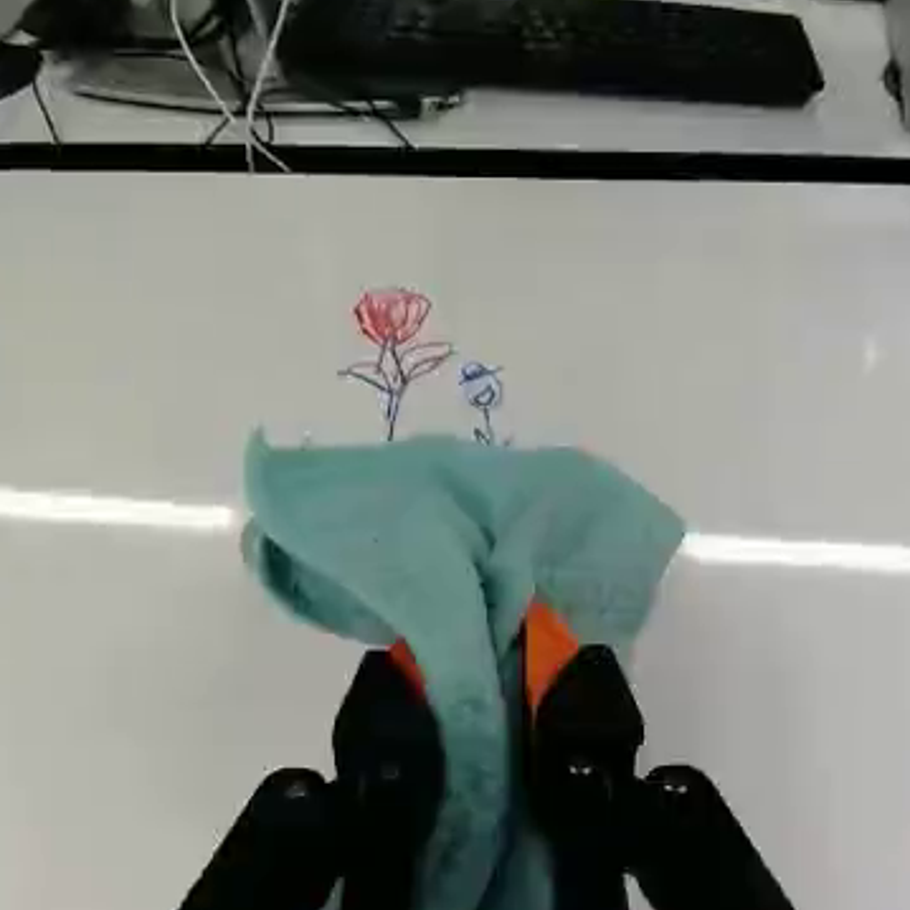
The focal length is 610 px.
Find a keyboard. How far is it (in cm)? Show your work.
Position in the image: (381, 31)
Edge pixels: (288, 26), (814, 56)
Span in pixels = sqrt((814 - 288)^2 + (56 - 26)^2) = 527 px
Physical span: about 43.6 cm
Depth = focal length * physical span / span in pixels = 610 * 43.6 / 527 = 50.5 cm
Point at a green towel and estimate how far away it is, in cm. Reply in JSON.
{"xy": [424, 541], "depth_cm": 14.8}
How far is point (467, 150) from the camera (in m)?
0.488
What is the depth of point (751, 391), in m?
0.395
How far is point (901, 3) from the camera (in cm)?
51.9
